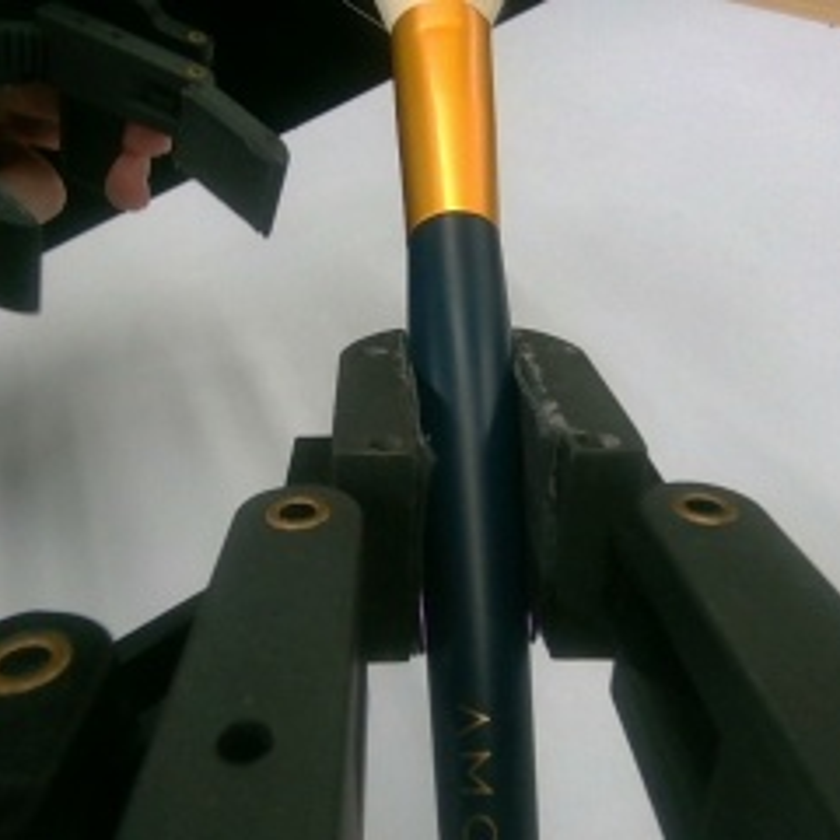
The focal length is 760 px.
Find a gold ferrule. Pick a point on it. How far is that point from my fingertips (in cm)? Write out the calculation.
Where the fingertips would meet: at (461, 464), depth ≈ 11.2 cm
Gold ferrule: at (456, 43), depth ≈ 11.8 cm
Ahead = object depth - fingertip depth = 11.8 - 11.2 = 0.6 cm
Right of the fingertips ≈ 0.0 cm
Down from the fingertips ≈ -6.5 cm
Distance = sqrt(ahead^2 + right^2 + down^2) = sqrt(0.6^2 + 0.0^2 + (-6.5)^2) = 6.5 cm
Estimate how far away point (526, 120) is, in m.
0.423
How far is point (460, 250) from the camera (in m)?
0.107
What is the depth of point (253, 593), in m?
0.062
